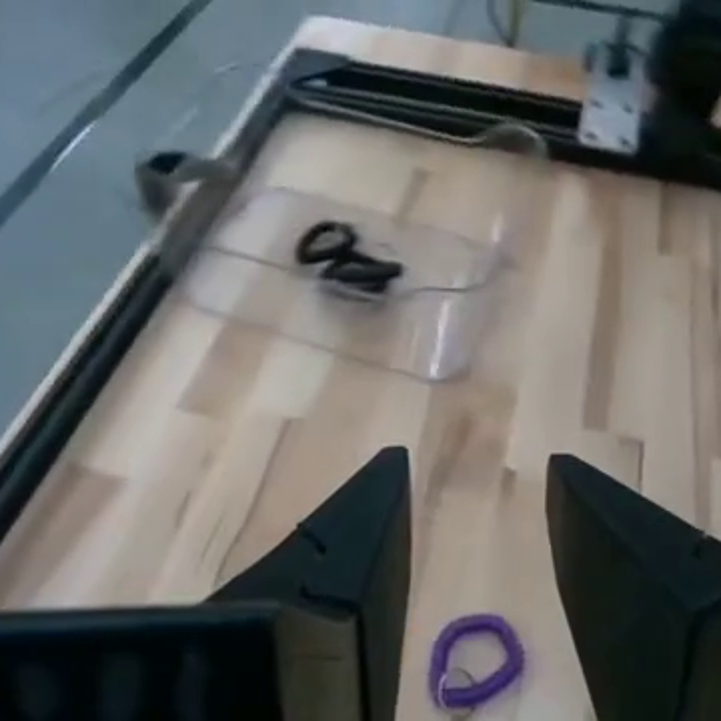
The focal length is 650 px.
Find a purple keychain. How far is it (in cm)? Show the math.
Location: (469, 623)
Edge pixels: (431, 660), (523, 660)
Size in pixels = 523 - 431 = 92 px
True size ≈ 4.9 cm
Distance from the camera = focal length × true size / size in pixels = 650 × 4.9 / 92 = 34.6 cm
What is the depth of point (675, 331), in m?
0.488
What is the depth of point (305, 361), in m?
0.458
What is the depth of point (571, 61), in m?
0.699
